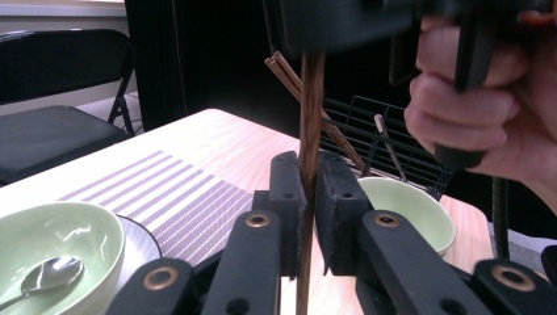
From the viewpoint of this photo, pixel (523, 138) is 0.155 meters away.
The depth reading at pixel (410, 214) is 0.360 meters.
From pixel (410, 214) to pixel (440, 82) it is 0.263 meters.
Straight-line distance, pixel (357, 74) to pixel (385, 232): 1.104 meters.
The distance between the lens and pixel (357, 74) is 1.082 meters.
